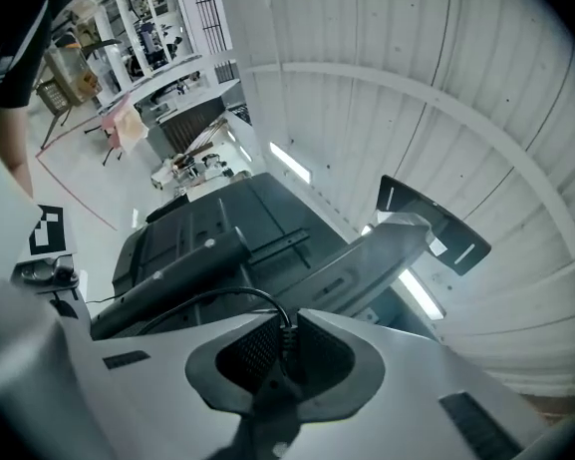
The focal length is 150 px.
Estimate the distance between the camera and the point at 310,239. A rough figure will do. Don't use digits.
thirty-six centimetres
I want to know how far the point at 266,303 is from the camera. A rough figure will do. Don't use digits.
seventeen centimetres
Tell me which of the point at 227,126 and the point at 171,290 sits nearer to the lens.
the point at 171,290
I need to know if the point at 268,200 is closer than 20 centimetres to the camera.
nope
How far away from the viewer does the point at 311,126 sit? A rough figure will do. Don't use digits.
one hundred ninety-seven centimetres
So how far is the point at 311,126 from the point at 268,200? A rough figure will do. Don't use digits.
two hundred eight centimetres
Find the distance between the point at 204,269 and the camera. A rough figure will do. Don't use digits.
eighteen centimetres
